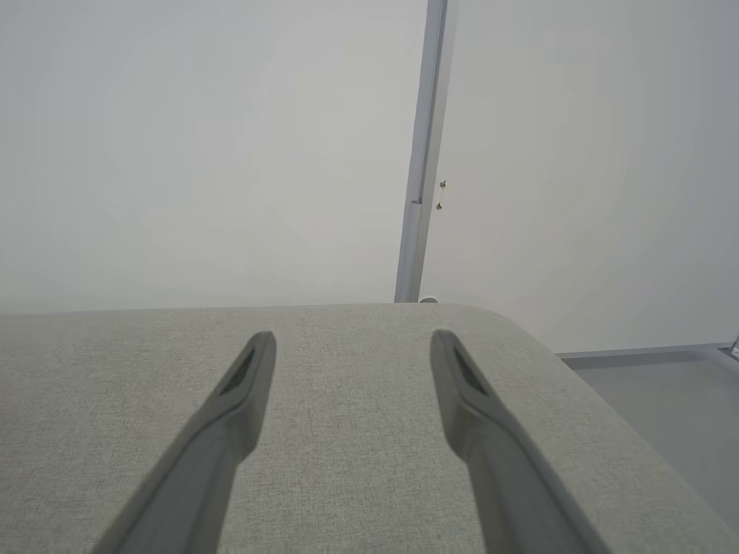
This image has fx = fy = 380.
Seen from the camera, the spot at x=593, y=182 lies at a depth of 75.6 centimeters.
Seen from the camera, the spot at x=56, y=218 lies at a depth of 49.6 centimeters.
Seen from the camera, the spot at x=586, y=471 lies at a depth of 27.2 centimeters.
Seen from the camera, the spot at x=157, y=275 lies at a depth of 56.6 centimeters.
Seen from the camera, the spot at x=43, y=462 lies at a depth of 22.2 centimeters.
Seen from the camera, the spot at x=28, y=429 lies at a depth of 24.2 centimeters.
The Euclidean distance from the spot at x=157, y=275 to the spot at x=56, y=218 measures 15.3 centimeters.
